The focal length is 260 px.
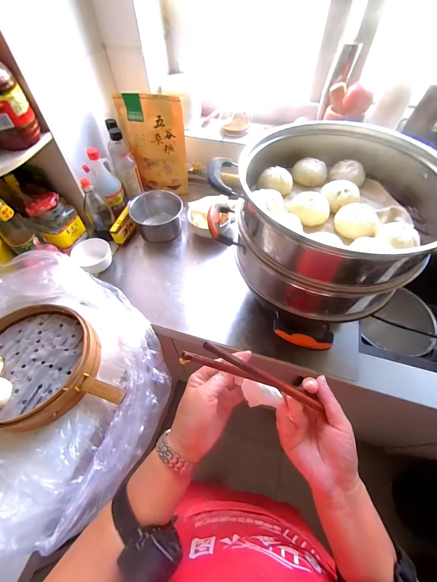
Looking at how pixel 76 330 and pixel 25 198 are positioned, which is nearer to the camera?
pixel 76 330

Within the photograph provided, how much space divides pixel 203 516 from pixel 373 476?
1057 millimetres

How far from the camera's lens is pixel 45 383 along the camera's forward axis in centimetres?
51.2

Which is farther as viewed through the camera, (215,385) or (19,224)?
(19,224)

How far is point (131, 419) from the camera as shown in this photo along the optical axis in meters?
0.474

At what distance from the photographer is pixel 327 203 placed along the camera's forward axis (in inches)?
17.32

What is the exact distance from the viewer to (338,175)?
1.610 ft

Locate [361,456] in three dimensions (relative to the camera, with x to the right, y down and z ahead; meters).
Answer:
(0.619, 0.717, 1.119)

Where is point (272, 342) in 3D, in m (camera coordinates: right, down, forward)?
(0.127, 0.123, 0.614)

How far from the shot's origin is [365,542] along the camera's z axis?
254mm

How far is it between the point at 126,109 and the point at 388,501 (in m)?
1.682

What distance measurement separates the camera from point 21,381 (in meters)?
0.512

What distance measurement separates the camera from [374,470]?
1.088 m

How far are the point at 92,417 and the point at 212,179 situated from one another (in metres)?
0.494

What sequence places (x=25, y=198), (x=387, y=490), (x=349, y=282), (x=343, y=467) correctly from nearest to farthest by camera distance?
(x=343, y=467), (x=349, y=282), (x=25, y=198), (x=387, y=490)

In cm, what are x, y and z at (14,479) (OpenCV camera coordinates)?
(-35.7, 33.0, 45.2)

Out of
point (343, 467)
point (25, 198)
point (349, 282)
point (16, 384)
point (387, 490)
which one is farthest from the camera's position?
point (387, 490)

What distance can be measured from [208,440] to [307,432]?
0.115 meters

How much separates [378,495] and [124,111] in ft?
5.493

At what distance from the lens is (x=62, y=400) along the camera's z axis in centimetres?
49.2

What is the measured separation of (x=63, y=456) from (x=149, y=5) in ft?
3.527

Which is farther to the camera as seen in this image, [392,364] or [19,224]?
[392,364]

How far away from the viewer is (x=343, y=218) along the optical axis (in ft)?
1.387
